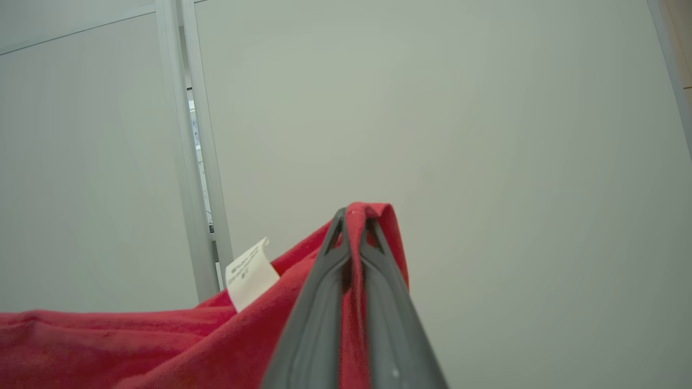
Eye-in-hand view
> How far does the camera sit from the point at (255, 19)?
That's 20.9 in.
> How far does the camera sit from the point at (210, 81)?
That's 20.8 in.
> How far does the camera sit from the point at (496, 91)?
That's 20.3 in.
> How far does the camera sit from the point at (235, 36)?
That's 20.9 in.
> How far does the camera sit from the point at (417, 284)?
That's 19.5 in.
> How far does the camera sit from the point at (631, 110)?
That's 19.9 in.
